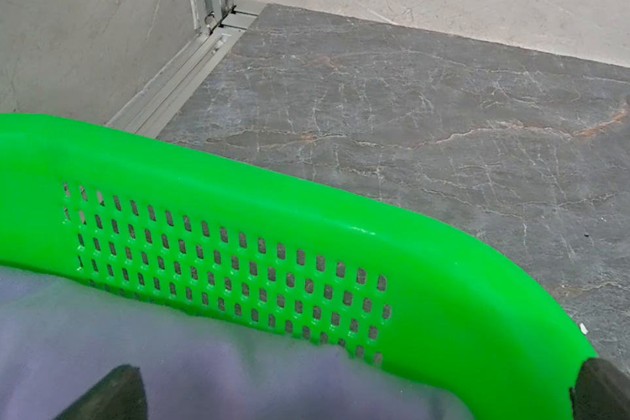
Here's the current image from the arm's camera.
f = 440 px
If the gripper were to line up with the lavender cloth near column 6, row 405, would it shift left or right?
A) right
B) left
B

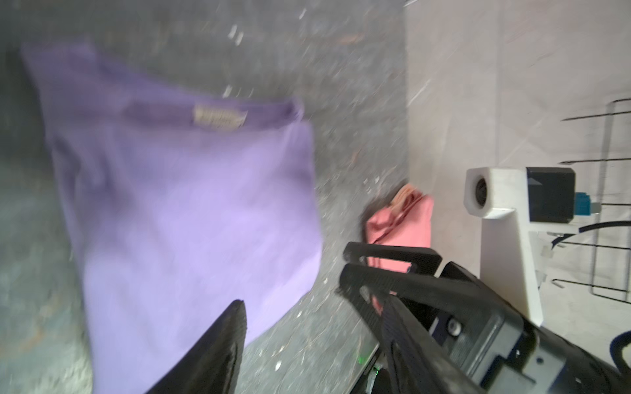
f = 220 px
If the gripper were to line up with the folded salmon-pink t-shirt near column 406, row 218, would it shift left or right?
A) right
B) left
A

